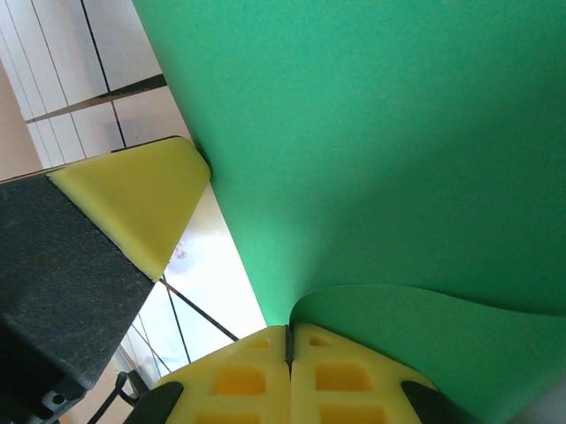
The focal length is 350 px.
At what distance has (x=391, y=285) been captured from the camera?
6.9 cm

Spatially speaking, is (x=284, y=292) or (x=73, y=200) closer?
(x=73, y=200)

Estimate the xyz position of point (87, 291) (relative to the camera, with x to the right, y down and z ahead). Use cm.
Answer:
(-4.8, 1.9, 8.5)

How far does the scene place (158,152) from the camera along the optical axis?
0.10 meters

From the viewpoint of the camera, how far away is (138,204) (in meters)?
0.09

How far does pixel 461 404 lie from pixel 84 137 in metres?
0.24

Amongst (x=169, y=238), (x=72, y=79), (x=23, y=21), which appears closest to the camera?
(x=169, y=238)

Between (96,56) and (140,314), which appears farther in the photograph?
(140,314)

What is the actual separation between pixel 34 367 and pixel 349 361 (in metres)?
0.08

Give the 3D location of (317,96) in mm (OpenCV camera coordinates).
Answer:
(7, -23, 67)

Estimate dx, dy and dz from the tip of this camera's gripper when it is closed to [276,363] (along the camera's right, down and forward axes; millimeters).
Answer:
(-3, -5, -23)

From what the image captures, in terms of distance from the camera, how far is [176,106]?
0.11 m

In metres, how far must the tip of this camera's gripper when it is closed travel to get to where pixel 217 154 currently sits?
0.06

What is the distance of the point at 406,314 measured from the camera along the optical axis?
66 millimetres

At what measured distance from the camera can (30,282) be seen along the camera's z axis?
80mm

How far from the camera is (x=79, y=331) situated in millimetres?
86

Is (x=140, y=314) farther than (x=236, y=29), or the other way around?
(x=140, y=314)

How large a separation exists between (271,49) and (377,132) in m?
0.03

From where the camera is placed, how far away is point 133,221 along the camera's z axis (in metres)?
0.09

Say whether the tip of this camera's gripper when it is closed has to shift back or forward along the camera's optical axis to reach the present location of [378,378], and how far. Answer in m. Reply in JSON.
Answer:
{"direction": "back", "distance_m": 0.029}

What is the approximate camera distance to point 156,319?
24.3cm

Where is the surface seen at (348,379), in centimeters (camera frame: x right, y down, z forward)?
(1.4, 3.4, 7.2)

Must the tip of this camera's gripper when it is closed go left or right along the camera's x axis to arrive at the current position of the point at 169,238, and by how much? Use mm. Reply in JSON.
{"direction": "left", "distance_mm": 32}

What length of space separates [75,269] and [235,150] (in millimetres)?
49

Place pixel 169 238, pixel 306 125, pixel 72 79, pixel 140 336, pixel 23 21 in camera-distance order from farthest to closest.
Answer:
pixel 140 336 > pixel 23 21 > pixel 72 79 > pixel 169 238 > pixel 306 125

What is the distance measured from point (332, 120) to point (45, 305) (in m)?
0.08

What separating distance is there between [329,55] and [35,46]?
28.0 cm
